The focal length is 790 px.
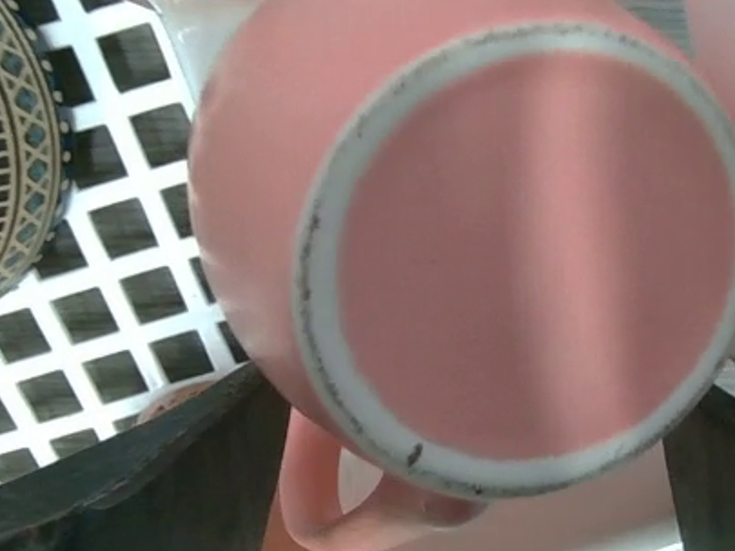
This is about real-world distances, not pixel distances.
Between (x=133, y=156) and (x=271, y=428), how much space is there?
0.340 ft

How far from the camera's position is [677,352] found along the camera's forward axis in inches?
3.82

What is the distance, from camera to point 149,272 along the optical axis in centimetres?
22.7

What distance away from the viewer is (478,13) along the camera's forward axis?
3.57 inches

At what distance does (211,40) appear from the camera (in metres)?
0.20

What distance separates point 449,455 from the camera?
0.10m

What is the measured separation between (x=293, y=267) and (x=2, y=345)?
0.565ft

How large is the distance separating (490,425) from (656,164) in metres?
0.04

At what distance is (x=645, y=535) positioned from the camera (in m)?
0.14

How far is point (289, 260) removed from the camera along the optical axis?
0.09 meters

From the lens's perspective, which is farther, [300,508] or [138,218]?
[138,218]

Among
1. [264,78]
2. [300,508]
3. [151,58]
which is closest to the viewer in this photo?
[264,78]

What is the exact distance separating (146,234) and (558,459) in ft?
0.51

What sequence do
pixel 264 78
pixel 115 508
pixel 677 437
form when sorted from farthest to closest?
pixel 677 437
pixel 264 78
pixel 115 508

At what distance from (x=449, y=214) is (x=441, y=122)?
11 millimetres

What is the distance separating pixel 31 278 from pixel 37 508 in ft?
0.51

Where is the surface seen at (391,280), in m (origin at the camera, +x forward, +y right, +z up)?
(0.092, 0.003, -0.001)

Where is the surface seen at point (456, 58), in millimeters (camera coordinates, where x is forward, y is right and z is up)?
(87, 10, 24)

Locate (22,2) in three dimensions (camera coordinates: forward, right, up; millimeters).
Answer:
(205, -82, 66)

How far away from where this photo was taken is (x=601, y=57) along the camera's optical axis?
0.09 meters

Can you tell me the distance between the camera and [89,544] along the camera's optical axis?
8.1 cm

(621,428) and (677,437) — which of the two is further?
(677,437)

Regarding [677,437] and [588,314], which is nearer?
[588,314]
